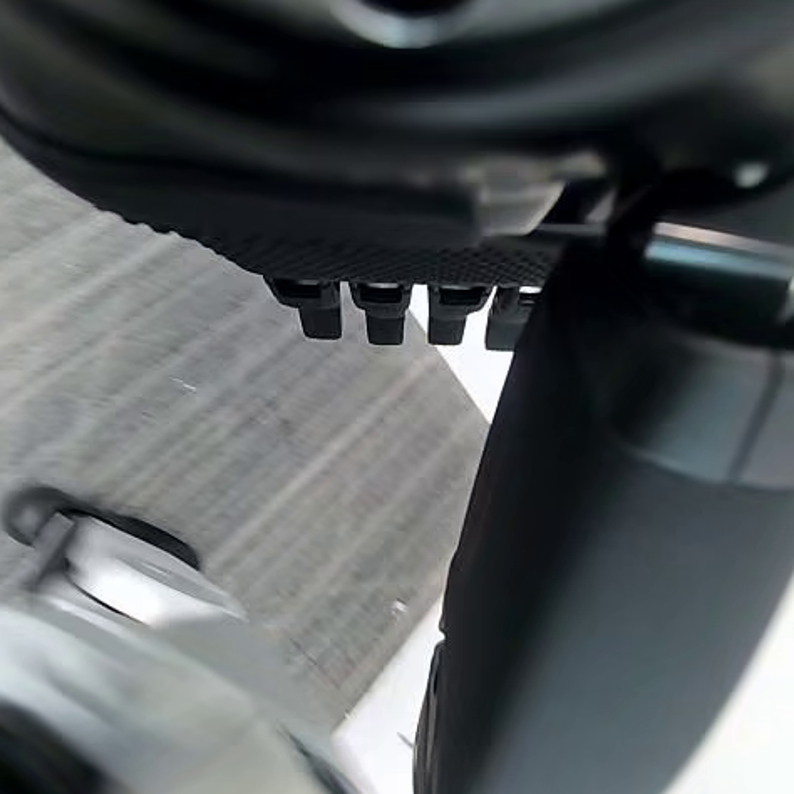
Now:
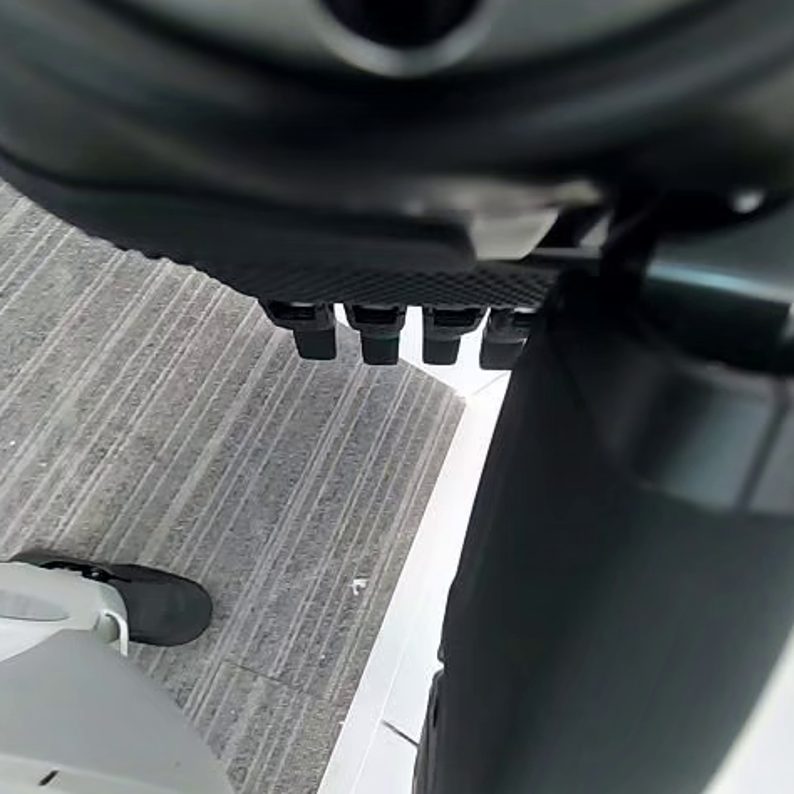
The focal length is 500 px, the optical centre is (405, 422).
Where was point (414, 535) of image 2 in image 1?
hidden
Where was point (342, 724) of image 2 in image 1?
[346, 717]
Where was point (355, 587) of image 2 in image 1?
[395, 608]
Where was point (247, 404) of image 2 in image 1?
[370, 423]
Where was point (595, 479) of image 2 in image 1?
on the gripper
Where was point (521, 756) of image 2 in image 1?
on the gripper
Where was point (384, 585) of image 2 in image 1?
[416, 614]
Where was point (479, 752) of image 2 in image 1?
on the gripper
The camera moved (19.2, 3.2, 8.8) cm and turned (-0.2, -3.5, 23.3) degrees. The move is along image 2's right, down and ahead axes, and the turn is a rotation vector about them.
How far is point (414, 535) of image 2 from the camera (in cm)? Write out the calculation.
In image 1: hidden, so can't triangulate
Estimated depth ≈ 65.4 cm
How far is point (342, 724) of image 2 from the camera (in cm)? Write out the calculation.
In image 1: (346, 717)
Lens distortion: small
With the camera's turn undone = (346, 717) rotated by (0.2, 3.5, -23.3) degrees = (497, 708)
Disparity in x = 497 − 342 = 155 px
Pixels from centre = 497 − 405 = 92 px
Depth = (focal length × move right − pixels from centre × move ahead) ÷ disparity = (500 × 19.2 − 92 × 8.8) ÷ 155 = (9600 − 809.6) ÷ 155 = 8790.4 ÷ 155 = 56.7 cm
